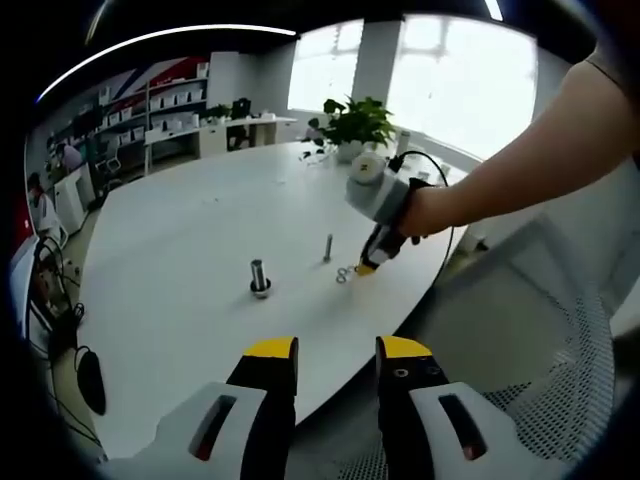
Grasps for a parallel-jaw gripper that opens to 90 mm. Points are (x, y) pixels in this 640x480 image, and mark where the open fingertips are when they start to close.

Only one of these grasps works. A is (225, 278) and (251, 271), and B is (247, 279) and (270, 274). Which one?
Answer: B

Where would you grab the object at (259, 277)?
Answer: [[246, 278], [272, 277]]

